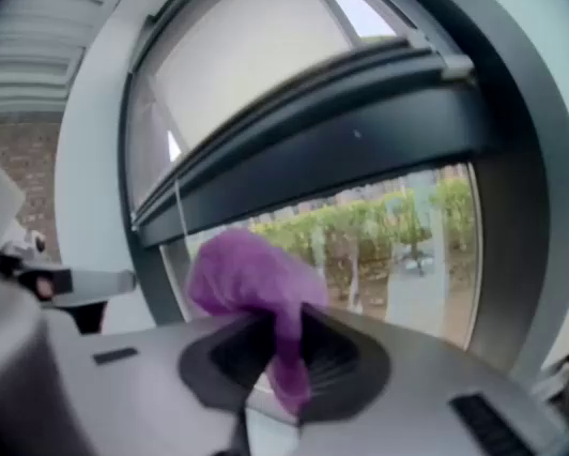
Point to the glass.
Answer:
(389, 245)

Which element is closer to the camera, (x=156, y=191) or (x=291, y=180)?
(x=291, y=180)

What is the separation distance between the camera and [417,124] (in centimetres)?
10.2

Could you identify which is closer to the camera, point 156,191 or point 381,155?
point 381,155

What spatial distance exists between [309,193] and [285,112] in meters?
0.085

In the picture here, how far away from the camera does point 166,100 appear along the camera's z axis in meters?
0.535

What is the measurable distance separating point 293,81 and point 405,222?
22.3cm

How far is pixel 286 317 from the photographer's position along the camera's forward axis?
87mm

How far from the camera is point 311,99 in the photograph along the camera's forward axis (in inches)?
4.91

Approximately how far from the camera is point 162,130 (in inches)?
22.48

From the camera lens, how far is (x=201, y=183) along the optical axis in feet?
0.753

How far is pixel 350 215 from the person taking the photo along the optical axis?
228mm

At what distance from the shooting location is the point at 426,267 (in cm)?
18.7

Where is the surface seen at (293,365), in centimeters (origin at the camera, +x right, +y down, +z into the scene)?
(0.6, 9.5, 9.2)

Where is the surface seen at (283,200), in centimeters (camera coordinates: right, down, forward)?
(-0.1, -3.1, 18.0)

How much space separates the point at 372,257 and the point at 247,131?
0.789ft

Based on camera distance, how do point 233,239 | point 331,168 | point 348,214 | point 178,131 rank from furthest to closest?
point 178,131 → point 348,214 → point 331,168 → point 233,239

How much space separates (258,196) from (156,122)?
79.0 centimetres
